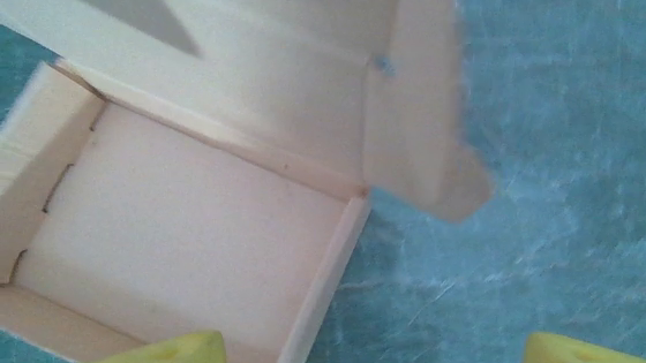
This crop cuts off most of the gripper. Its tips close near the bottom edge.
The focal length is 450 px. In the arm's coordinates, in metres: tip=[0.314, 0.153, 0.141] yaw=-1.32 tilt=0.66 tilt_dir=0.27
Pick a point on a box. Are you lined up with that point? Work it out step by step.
Box: pixel (142, 164)
Where the gripper would land, going straight down: (379, 311)
Offset right in the picture ≈ -0.118 m
Offset up in the picture ≈ 0.072 m
Picture right, in the arm's axes = (cos(yaw), sin(yaw)) = (cos(-1.32), sin(-1.32)) = (0.248, -0.969)
Picture up, in the arm's axes = (-sin(yaw), cos(yaw)) = (0.969, 0.248)
Move = offset right · picture right + offset up · picture up = -0.118 · (0.248, -0.969) + 0.072 · (0.969, 0.248) = (0.041, 0.132) m
Target = tip + move = (0.314, 0.153) + (0.041, 0.132) = (0.355, 0.285) m
Distance to move = √(0.041² + 0.132²) = 0.138 m
Lined up (within 0.02 m)? 0.138 ≥ 0.02, so no
